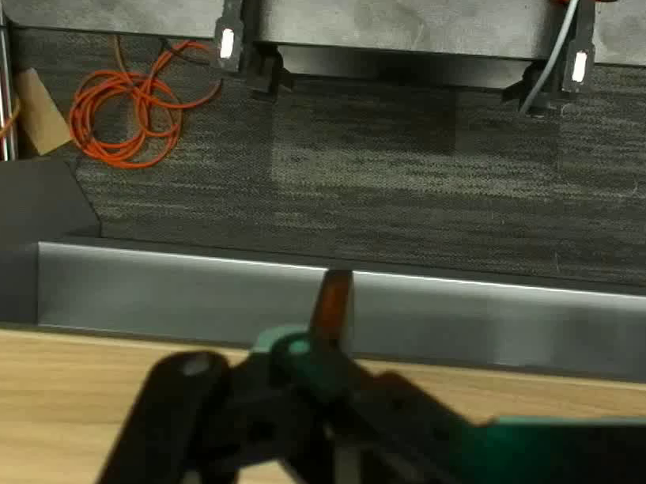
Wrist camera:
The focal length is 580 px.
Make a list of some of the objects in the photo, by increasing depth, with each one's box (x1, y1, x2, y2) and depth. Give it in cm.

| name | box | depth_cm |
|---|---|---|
| brown cardboard piece | [15, 69, 71, 155] | 137.4 |
| coiled orange cable | [68, 36, 221, 169] | 137.4 |

